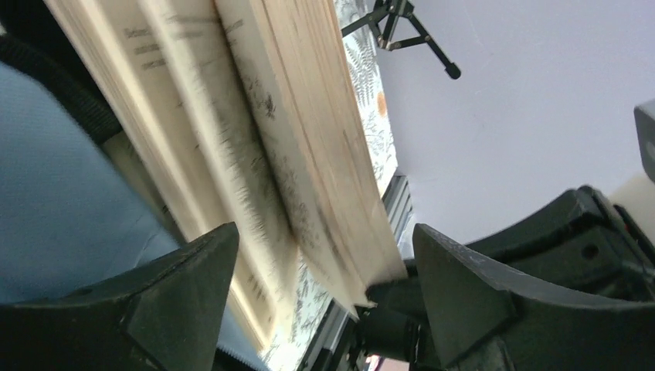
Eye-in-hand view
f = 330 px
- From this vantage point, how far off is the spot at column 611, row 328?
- 0.047 meters
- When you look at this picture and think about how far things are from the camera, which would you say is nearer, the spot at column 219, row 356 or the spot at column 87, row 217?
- The spot at column 87, row 217
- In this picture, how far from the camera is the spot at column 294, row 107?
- 0.140 meters
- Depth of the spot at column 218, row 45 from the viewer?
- 0.162 meters
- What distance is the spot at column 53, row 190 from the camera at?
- 0.106 meters
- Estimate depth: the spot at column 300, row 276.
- 0.316 meters
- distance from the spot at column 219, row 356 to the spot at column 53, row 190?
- 0.094 meters
